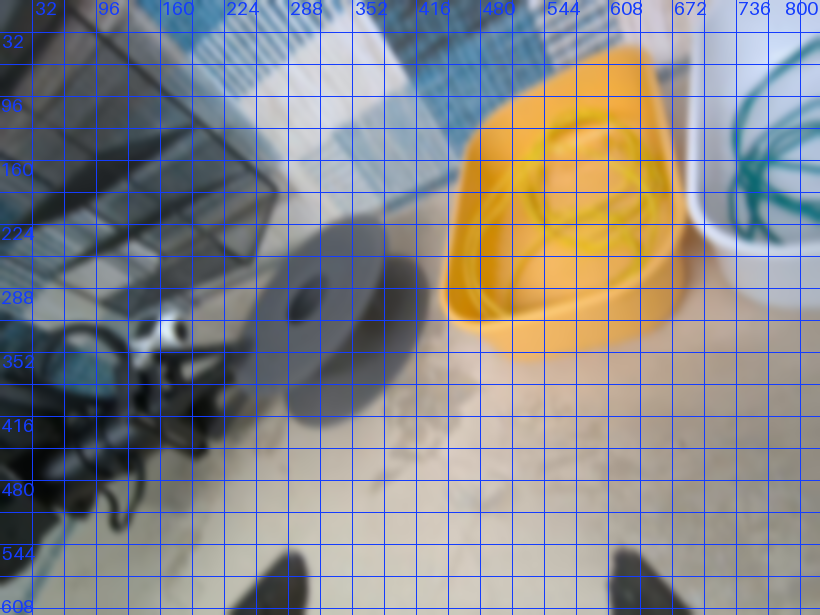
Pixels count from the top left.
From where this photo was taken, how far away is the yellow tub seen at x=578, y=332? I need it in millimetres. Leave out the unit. 274
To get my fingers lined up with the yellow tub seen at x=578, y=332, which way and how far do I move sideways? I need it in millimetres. 77 to the right
